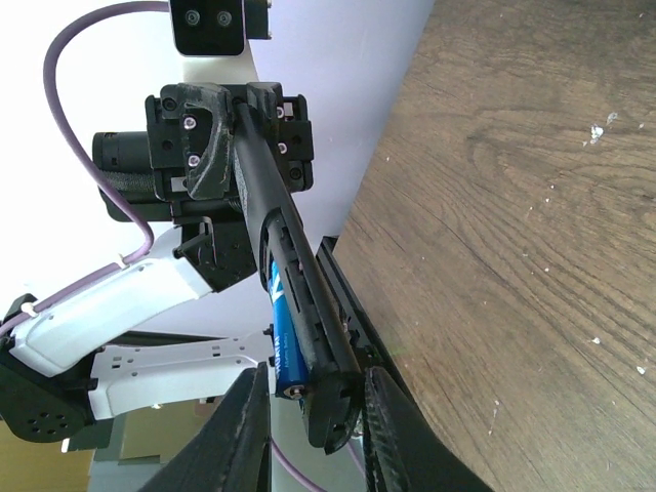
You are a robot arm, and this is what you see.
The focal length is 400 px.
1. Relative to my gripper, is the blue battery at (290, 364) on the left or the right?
left
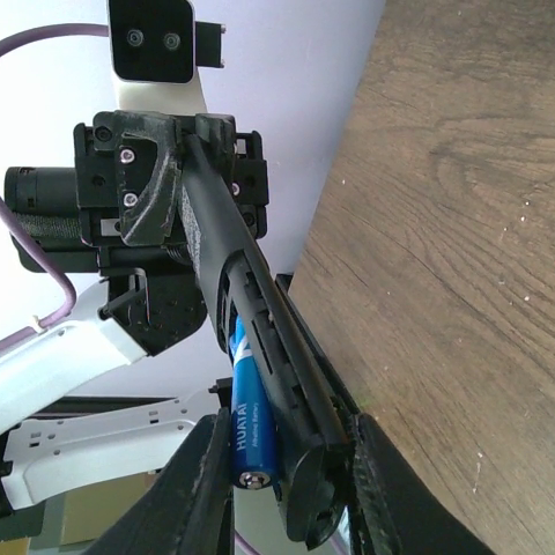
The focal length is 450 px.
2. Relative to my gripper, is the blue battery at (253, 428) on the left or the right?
left
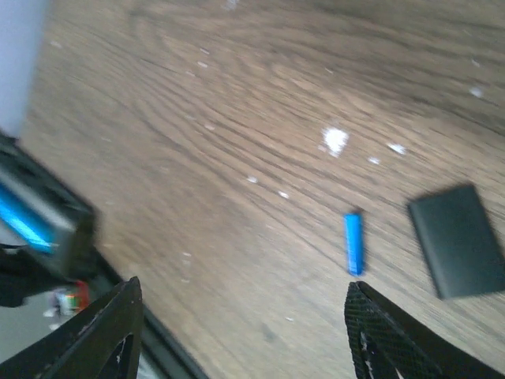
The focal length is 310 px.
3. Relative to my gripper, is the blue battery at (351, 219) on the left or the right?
right
